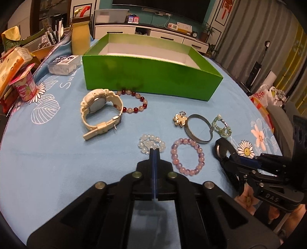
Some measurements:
camera-to-box near [152, 76] distance: 7.8 inches
range to point [76, 45]: 10.1 inches
point-to-point distance point [245, 80]–point [233, 178]: 95.8 inches
farther from camera (point [185, 215] vs point [238, 139]): point [238, 139]
